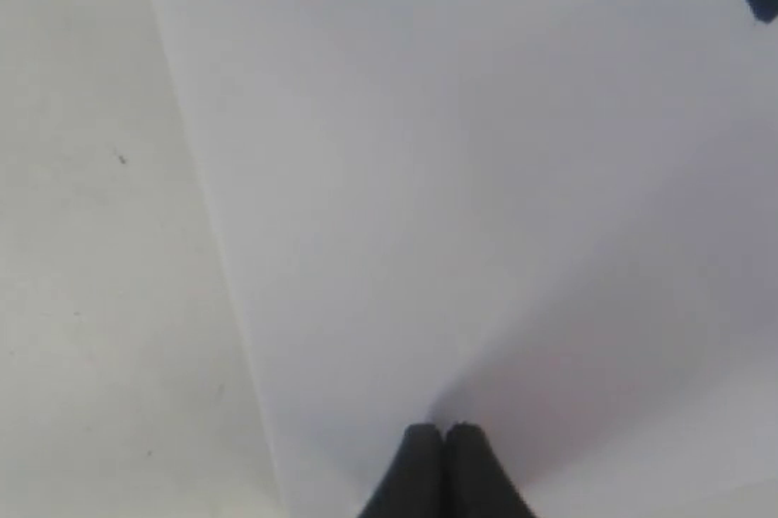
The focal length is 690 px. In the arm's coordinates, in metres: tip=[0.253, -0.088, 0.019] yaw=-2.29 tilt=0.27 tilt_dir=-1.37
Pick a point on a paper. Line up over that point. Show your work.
Paper: at (575, 220)
Spot straight below the gripper: (435, 462)
Offset right in the image ≈ 0.024 m
Offset up in the image ≈ 0.044 m
Image right, in the arm's axes = (cos(yaw), sin(yaw)) = (cos(-2.29), sin(-2.29)) = (-0.659, -0.752)
Image up, in the arm's axes = (-sin(yaw), cos(yaw)) = (0.752, -0.659)
Move = offset right × image right + offset up × image up = 0.024 × (-0.659, -0.752) + 0.044 × (0.752, -0.659) = (0.017, -0.047) m
Goal = tip + move = (0.253, -0.088) + (0.017, -0.047) = (0.270, -0.135) m
Length of the move = √(0.017² + (-0.047)²) = 0.050 m
Lined up before the move (within 0.02 m)? 0.050 ≥ 0.02, so no
